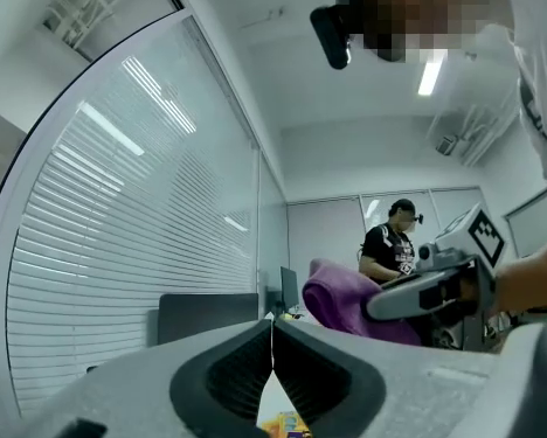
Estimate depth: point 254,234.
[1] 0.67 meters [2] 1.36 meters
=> [2] 1.36 meters
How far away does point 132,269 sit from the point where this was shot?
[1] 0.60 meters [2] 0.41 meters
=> [2] 0.41 meters
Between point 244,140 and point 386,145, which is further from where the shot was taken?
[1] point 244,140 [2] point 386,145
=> [2] point 386,145
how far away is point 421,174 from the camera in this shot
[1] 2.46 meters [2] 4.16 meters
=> [1] 2.46 meters
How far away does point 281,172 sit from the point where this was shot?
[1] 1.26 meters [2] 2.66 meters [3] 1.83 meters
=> [2] 2.66 meters
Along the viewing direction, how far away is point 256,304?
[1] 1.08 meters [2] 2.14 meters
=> [1] 1.08 meters
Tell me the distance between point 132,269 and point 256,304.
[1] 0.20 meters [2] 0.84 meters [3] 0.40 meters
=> [2] 0.84 meters
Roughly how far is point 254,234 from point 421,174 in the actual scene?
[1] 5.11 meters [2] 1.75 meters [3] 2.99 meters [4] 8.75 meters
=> [3] 2.99 meters
